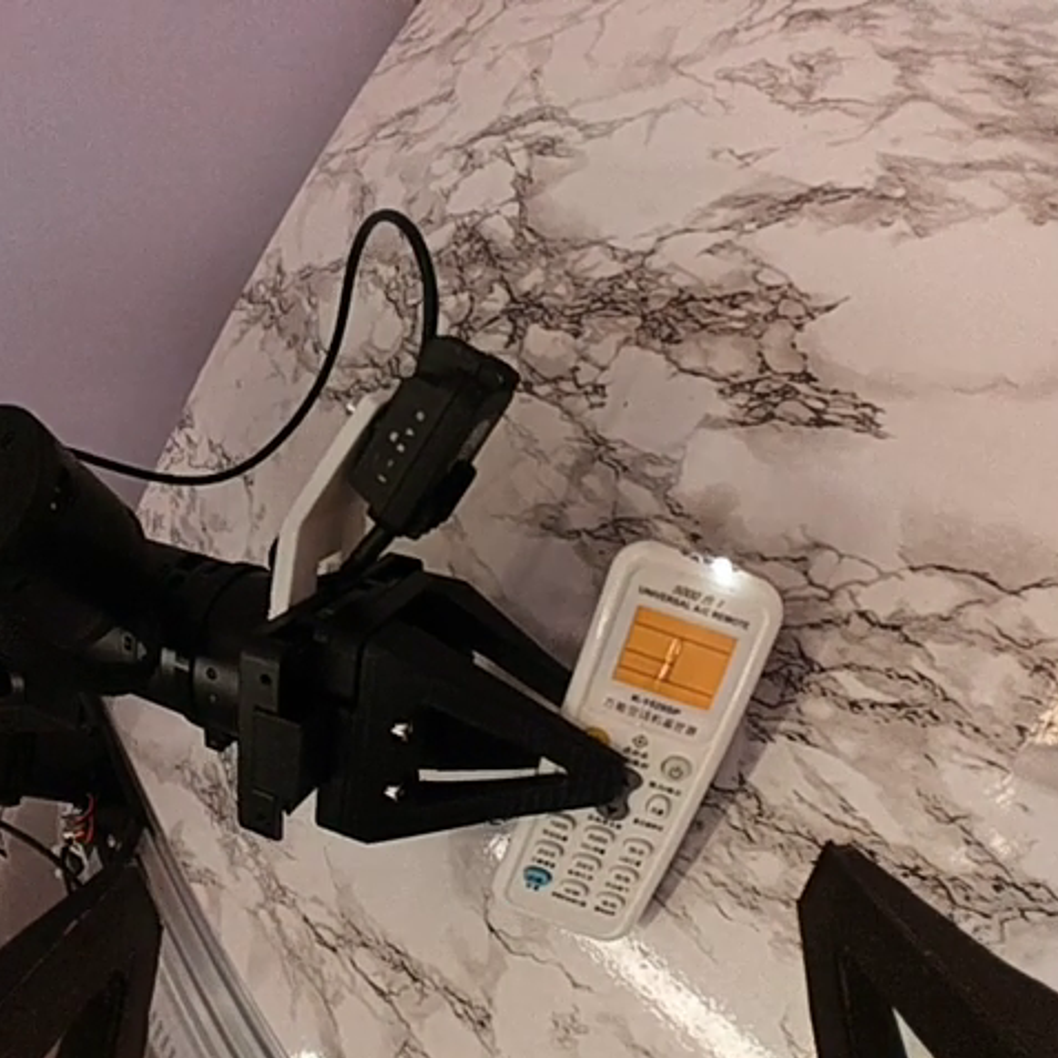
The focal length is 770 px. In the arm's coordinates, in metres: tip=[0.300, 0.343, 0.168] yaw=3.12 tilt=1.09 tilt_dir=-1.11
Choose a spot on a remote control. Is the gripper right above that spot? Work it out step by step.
Remote control: pixel (684, 631)
Going straight down, the gripper lands at: (820, 859)
Error right in the image ≈ -0.013 m
Error up in the image ≈ 0.065 m
Image right, in the arm's axes = (cos(yaw), sin(yaw)) = (cos(3.12), sin(3.12)) = (-1.000, 0.022)
Image up, in the arm's axes = (-sin(yaw), cos(yaw)) = (-0.022, -1.000)
Move = error right × image right + error up × image up = -0.013 × (-1.000, 0.022) + 0.065 × (-0.022, -1.000) = (0.012, -0.065) m
Target = tip + move = (0.300, 0.343) + (0.012, -0.065) = (0.312, 0.278) m
Distance to move = √(0.012² + (-0.065)²) = 0.066 m
Lined up (within 0.02 m)? 0.066 ≥ 0.02, so no
